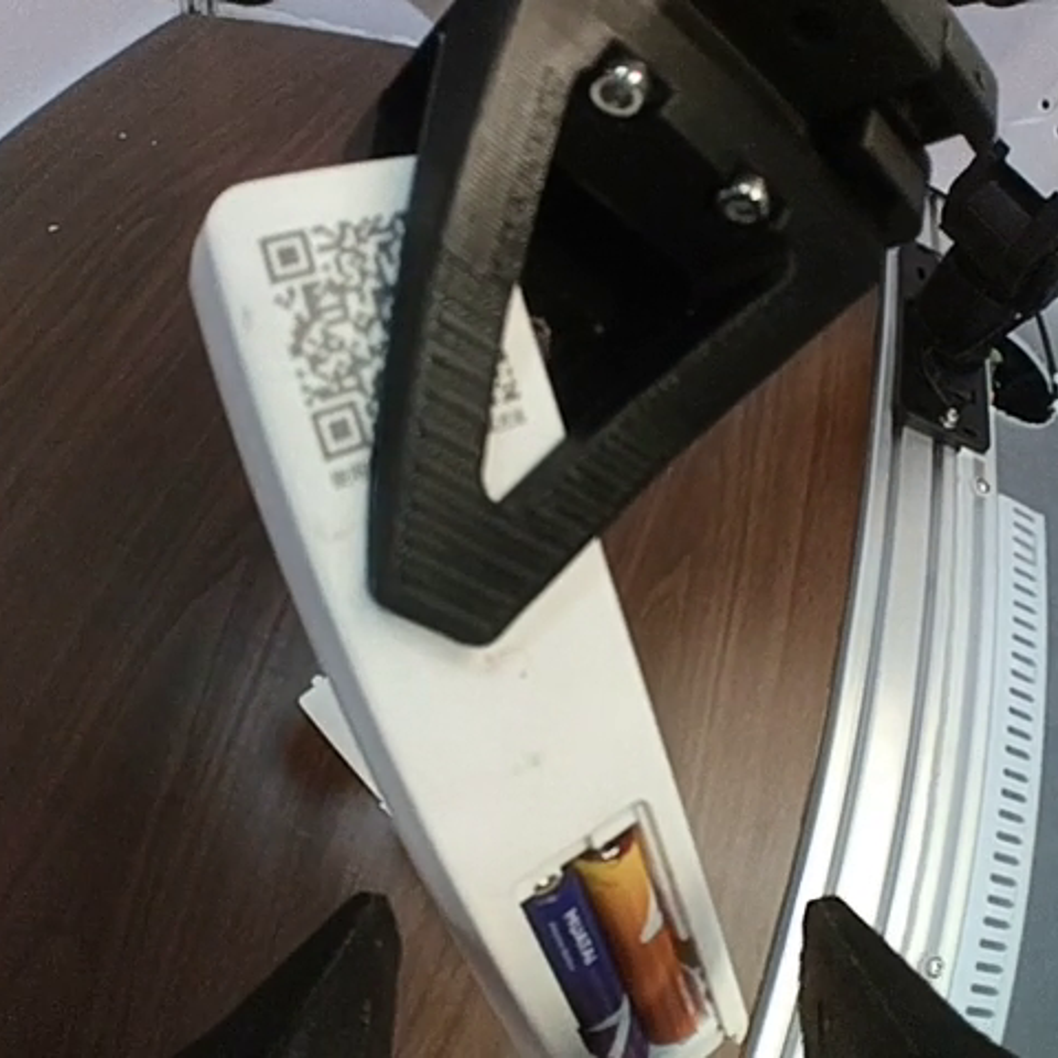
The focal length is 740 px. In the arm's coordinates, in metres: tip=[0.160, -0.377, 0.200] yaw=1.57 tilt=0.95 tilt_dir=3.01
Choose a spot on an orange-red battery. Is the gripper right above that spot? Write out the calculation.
Orange-red battery: pixel (638, 909)
Going straight down, the gripper lands at: (597, 936)
Gap right in the picture: about 0.006 m
Gap up in the picture: about 0.004 m
Picture right, in the arm's axes = (cos(yaw), sin(yaw)) = (cos(1.57), sin(1.57)) = (0.001, 1.000)
Picture up, in the arm's axes = (-sin(yaw), cos(yaw)) = (-1.000, 0.001)
Move = gap right * picture right + gap up * picture up = 0.006 * (0.001, 1.000) + 0.004 * (-1.000, 0.001) = (-0.004, 0.006) m
Target = tip + move = (0.160, -0.377) + (-0.004, 0.006) = (0.156, -0.371) m
Length of the move = sqrt((-0.004)^2 + 0.006^2) = 0.007 m
Lined up (within 0.02 m)? 0.007 < 0.02, so yes
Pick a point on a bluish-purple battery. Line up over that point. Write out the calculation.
Bluish-purple battery: pixel (567, 948)
Going straight down, the gripper lands at: (597, 936)
Gap right in the picture: about -0.005 m
Gap up in the picture: about -0.002 m
Picture right, in the arm's axes = (cos(yaw), sin(yaw)) = (cos(1.57), sin(1.57)) = (0.001, 1.000)
Picture up, in the arm's axes = (-sin(yaw), cos(yaw)) = (-1.000, 0.001)
Move = gap right * picture right + gap up * picture up = -0.005 * (0.001, 1.000) + (-0.002) * (-1.000, 0.001) = (0.002, -0.005) m
Target = tip + move = (0.160, -0.377) + (0.002, -0.005) = (0.162, -0.382) m
Length of the move = sqrt(0.002^2 + (-0.005)^2) = 0.005 m
Lined up to begin with (within 0.02 m)? 0.005 < 0.02, so yes
